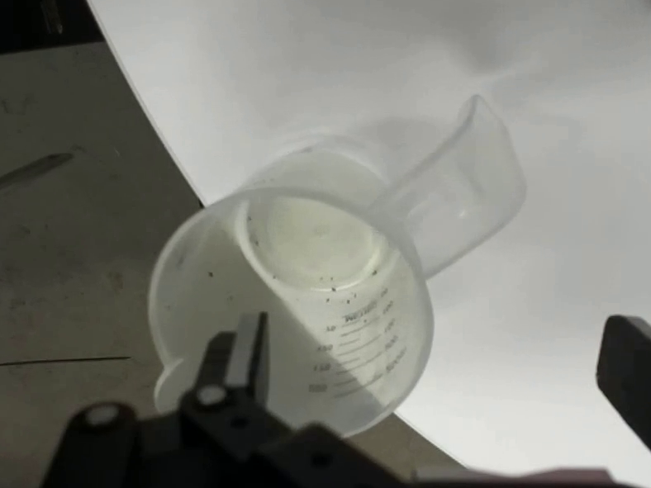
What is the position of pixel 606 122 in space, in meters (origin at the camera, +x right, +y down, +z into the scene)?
(0.105, -0.045, 0.229)

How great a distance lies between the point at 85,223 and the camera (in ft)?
3.665

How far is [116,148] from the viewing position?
105.8cm

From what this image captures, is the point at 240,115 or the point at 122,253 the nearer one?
the point at 240,115

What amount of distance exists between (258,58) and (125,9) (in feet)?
0.175

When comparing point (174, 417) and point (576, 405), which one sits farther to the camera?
point (576, 405)

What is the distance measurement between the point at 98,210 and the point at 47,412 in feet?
1.631

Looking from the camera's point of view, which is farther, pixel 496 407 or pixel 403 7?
pixel 496 407

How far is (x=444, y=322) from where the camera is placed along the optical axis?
0.267 metres

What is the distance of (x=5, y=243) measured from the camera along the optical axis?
114.2 centimetres

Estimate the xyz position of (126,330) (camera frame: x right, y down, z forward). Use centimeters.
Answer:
(-39.5, 17.3, 119.7)

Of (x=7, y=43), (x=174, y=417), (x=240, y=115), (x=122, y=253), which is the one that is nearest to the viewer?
(x=174, y=417)

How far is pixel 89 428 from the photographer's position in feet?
0.341

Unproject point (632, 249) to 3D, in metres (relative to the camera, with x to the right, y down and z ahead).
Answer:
(0.123, 0.002, 0.246)

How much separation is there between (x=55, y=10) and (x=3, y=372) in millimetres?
962

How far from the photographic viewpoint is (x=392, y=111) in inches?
9.25

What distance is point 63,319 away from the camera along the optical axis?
1.198 metres

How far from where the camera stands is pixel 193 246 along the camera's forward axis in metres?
0.191

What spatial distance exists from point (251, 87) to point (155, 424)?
0.155 m

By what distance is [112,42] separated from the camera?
0.781 ft

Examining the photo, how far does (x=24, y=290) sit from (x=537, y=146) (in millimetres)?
1165

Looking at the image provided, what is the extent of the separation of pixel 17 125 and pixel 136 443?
1.100 metres

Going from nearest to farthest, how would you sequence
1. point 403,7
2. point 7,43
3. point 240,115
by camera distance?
point 403,7 < point 240,115 < point 7,43
